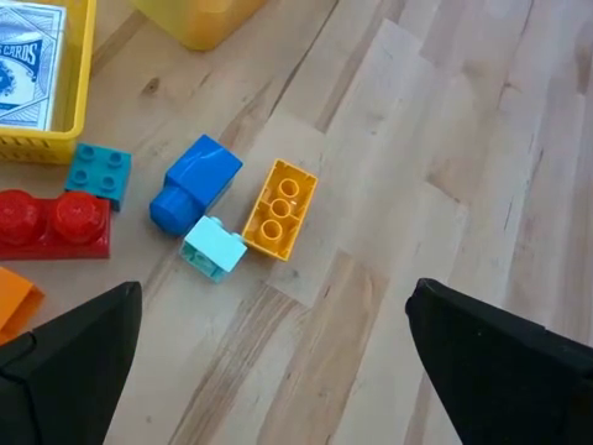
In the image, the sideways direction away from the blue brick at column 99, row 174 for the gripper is right.
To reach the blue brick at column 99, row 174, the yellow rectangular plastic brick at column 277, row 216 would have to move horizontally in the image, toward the left.
